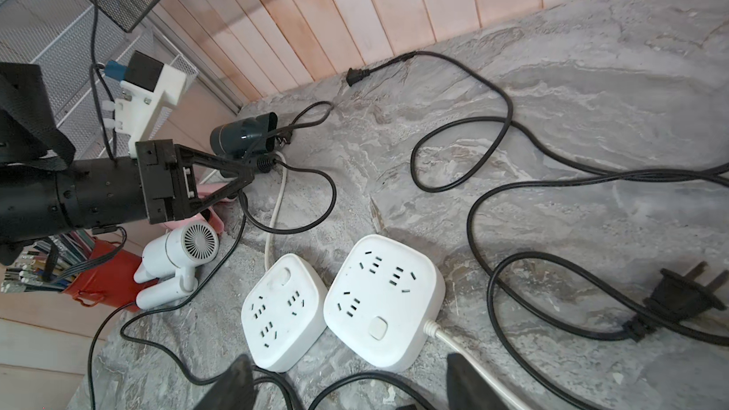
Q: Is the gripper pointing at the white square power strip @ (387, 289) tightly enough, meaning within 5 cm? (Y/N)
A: N
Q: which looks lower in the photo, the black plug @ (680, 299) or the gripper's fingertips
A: the gripper's fingertips
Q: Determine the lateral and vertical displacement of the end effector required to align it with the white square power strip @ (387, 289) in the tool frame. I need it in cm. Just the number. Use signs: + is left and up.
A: [-3.1, -9.7]
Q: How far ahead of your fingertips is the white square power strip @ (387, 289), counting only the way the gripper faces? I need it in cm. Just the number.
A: 14.4
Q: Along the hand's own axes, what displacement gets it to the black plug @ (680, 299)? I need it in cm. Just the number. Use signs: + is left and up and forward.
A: [-19.9, -4.2, 7.6]
